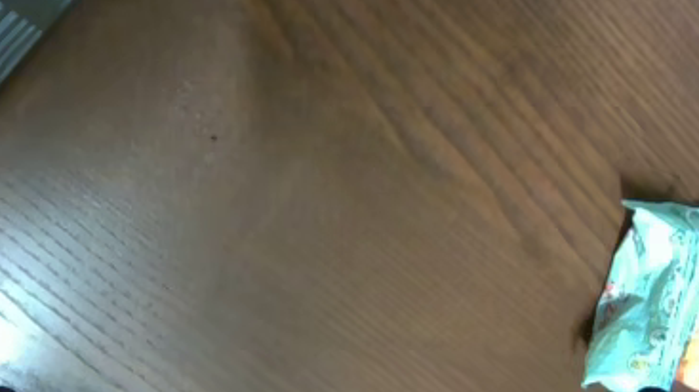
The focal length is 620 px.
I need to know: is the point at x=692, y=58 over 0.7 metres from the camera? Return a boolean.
false

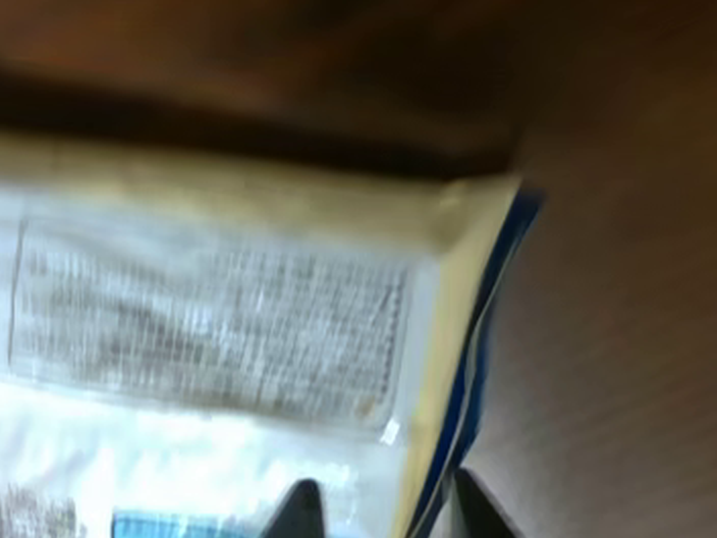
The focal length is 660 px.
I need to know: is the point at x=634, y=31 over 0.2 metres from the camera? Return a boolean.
false

